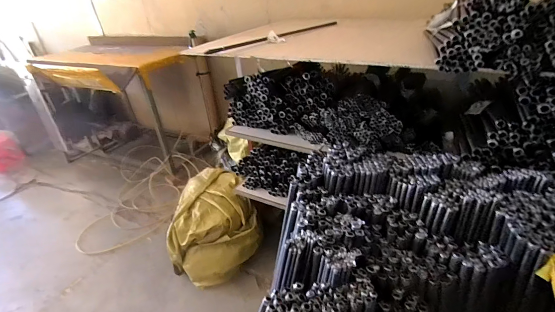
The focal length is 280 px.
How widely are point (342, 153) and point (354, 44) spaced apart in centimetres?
101.6

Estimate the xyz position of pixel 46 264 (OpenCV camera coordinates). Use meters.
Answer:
(-1.386, 0.650, 1.699)

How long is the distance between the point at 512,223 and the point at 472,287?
18.5 cm

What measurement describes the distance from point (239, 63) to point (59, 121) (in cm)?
197.7

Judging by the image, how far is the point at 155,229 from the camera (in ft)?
6.064

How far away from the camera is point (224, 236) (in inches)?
58.76

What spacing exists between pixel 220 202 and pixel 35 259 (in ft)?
4.096

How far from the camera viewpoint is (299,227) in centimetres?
79.0

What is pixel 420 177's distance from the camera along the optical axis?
2.741ft

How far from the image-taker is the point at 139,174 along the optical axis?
2476mm

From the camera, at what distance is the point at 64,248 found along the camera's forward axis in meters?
1.785

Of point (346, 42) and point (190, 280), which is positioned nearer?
point (190, 280)

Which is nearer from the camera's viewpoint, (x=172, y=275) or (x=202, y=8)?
(x=172, y=275)

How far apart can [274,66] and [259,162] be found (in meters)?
0.462

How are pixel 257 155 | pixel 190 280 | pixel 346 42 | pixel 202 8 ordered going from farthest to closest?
pixel 202 8, pixel 346 42, pixel 190 280, pixel 257 155

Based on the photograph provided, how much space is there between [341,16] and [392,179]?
1210mm

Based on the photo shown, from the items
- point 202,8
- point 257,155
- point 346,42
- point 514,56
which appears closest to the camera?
point 514,56

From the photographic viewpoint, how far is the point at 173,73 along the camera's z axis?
234.8 cm

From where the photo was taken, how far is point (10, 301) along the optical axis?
1533 millimetres

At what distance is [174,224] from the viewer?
1482 millimetres

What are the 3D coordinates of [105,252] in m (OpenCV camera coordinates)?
(-1.056, 0.591, 1.736)

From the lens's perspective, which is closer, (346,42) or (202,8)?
(346,42)

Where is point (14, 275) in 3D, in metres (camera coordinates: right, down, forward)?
(-1.537, 0.699, 1.652)
